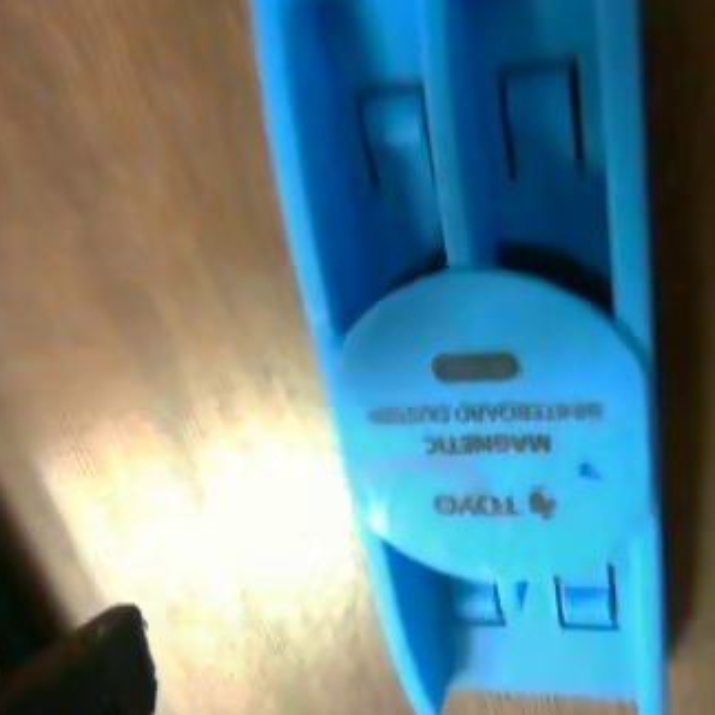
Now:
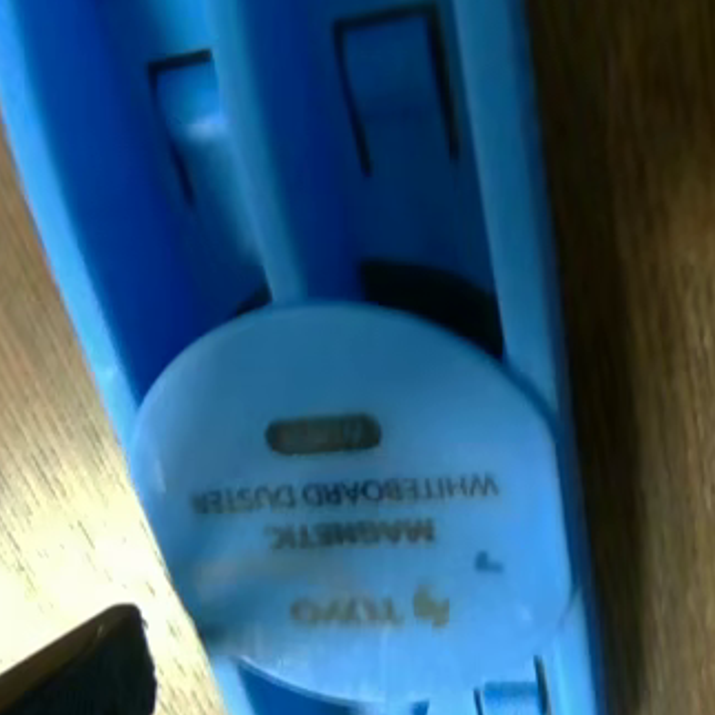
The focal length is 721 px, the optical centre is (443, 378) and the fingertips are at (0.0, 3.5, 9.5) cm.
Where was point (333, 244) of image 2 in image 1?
[489, 227]
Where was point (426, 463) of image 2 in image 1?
[550, 393]
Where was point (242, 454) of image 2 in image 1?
[413, 380]
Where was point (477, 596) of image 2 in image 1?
[578, 498]
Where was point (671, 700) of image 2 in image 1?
out of view
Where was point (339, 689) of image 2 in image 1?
[463, 567]
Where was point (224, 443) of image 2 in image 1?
[400, 371]
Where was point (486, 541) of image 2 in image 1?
[590, 455]
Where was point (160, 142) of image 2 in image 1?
[360, 148]
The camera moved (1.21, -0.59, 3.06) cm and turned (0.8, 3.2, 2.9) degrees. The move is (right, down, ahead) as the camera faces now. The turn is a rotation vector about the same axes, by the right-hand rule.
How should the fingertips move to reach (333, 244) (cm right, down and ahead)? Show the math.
In image 1: (489, 227)
Lens distortion: small
Corrected for the turn = (489, 227) rotated by (-0.8, -3.2, -2.9) degrees = (441, 237)
Shift in x = 441 - 333 = 108 px
Pixels from centre = 441 - 443 = -2 px
Depth = (focal length * move right - pixels from centre * move ahead) / shift = (721 * 1.21 - (-2) * 3.06) / 108 = (872.41 - (-6.12)) / 108 = 878.53 / 108 = 8.1 cm
Right of the camera = (x - centre x) * depth / focal length = (333 - 443) * 8.1 / 721 = -1.2 cm
Down from the camera = (y - centre y) * depth / focal length = (244 - 378) * 8.1 / 721 = -1.5 cm
From the fingertips = (right, down, depth) - fingertips = (-1.2, -1.5, 8.1) - (0.0, 3.5, 9.5) = (-1.2, -5.0, -1.4) cm
If I closed now, would that point be between the fingertips? no
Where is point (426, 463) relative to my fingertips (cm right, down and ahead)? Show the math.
In image 1: (550, 393)
Lens distortion: small
Corrected for the turn = (550, 393) rotated by (-0.8, -3.2, -2.9) degrees = (510, 399)
Shift in x = 510 - 426 = 84 px
Pixels from centre = 510 - 443 = 67 px
Depth = (focal length * move right - pixels from centre * move ahead) / shift = (721 * 1.21 - 67 * 3.06) / 84 = (872.41 - 205.02) / 84 = 667.39 / 84 = 7.9 cm
Right of the camera = (x - centre x) * depth / focal length = (426 - 443) * 7.9 / 721 = -0.2 cm
Down from the camera = (y - centre y) * depth / focal length = (463 - 378) * 7.9 / 721 = 0.9 cm
From the fingertips = (right, down, depth) - fingertips = (-0.2, 0.9, 7.9) - (0.0, 3.5, 9.5) = (-0.2, -2.6, -1.6) cm
If I closed now, would that point be between the fingertips? no
